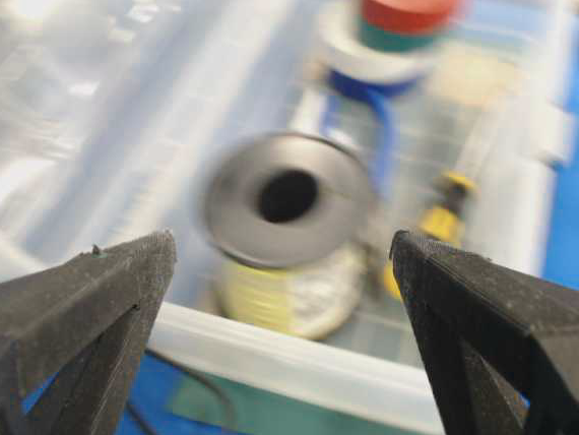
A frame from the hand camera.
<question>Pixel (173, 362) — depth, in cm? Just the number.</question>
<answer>34.4</answer>
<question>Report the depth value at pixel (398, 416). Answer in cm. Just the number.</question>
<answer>31.8</answer>
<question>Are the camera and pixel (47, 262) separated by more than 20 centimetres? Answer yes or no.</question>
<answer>yes</answer>
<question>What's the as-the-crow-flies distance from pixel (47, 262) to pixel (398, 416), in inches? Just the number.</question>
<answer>8.5</answer>
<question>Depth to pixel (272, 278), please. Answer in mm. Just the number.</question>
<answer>293</answer>
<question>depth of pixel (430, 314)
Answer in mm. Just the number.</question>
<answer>142</answer>
